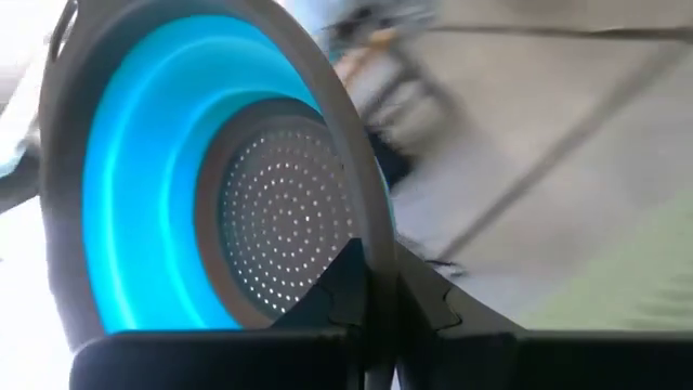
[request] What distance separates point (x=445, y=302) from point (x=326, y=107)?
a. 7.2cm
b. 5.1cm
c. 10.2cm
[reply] b
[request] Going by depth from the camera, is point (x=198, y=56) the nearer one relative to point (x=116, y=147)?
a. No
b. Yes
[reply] b
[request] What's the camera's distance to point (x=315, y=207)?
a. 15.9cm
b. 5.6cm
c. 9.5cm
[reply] a
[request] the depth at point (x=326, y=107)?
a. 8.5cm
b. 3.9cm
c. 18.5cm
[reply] a
